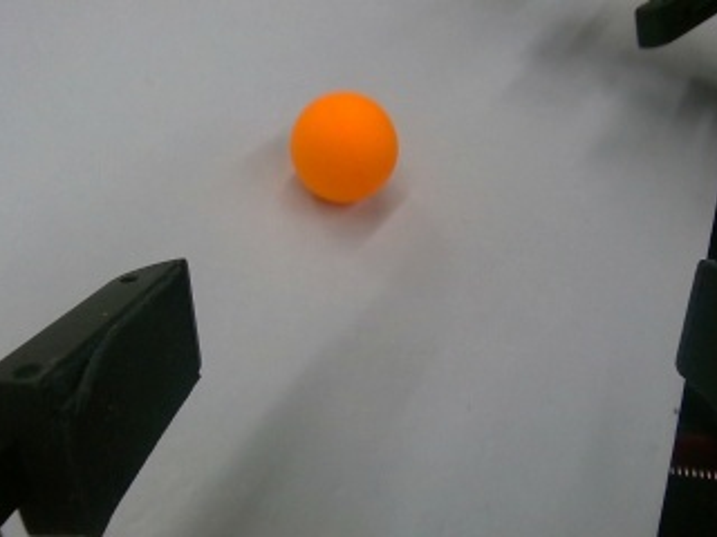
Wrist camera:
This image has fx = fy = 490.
Question: Estimate depth: the spot at (399, 379).
Answer: Somewhere near 15.9 centimeters.

Question: Please identify which of the spot at (119, 27) and the spot at (471, 428) is nearest the camera.
Answer: Going with the spot at (471, 428).

Question: distance the spot at (119, 27) and the spot at (677, 283)
Answer: Just about 27.7 centimeters.

